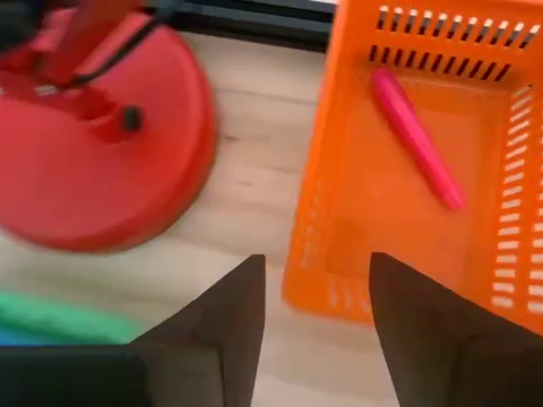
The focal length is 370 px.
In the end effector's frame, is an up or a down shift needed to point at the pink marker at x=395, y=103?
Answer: Up.
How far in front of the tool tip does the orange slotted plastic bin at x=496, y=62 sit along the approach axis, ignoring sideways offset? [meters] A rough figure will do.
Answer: 0.11 meters.
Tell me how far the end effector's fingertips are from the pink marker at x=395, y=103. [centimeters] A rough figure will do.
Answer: 13 centimeters.
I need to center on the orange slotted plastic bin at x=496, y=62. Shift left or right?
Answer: Right.
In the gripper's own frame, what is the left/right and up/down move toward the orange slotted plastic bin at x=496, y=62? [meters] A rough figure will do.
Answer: Right by 0.10 meters, then up by 0.06 meters.
